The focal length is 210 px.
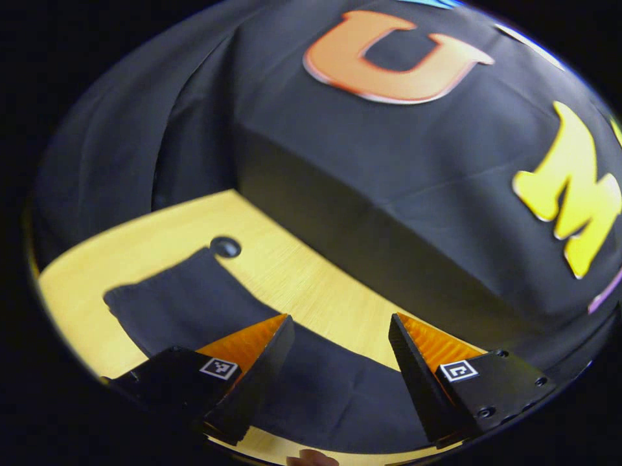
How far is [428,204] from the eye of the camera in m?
0.331

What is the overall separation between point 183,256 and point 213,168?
0.301 m

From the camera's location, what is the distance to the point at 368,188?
0.363m

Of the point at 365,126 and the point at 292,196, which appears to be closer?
the point at 365,126

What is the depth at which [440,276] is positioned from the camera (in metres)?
0.362

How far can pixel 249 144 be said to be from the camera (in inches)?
16.56

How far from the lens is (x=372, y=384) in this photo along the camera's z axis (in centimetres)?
26.1

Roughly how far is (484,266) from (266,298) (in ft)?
1.410

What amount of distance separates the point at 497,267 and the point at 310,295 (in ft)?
1.296

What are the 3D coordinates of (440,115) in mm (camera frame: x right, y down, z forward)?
(216, -244, 259)

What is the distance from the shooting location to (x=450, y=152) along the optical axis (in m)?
0.278

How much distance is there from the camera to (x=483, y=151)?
0.247 m

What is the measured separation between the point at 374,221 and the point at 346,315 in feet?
0.757

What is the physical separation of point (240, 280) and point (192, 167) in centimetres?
41.1

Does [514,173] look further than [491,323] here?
No

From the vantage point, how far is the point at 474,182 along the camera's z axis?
27.7 centimetres

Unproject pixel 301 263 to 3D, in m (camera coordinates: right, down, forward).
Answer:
(-0.023, 0.079, 0.469)

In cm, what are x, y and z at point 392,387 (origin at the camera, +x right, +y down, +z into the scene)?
(13.3, 33.0, 26.1)

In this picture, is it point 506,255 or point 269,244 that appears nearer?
point 506,255

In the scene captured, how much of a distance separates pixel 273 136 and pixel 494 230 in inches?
19.52

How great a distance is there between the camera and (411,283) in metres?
0.411
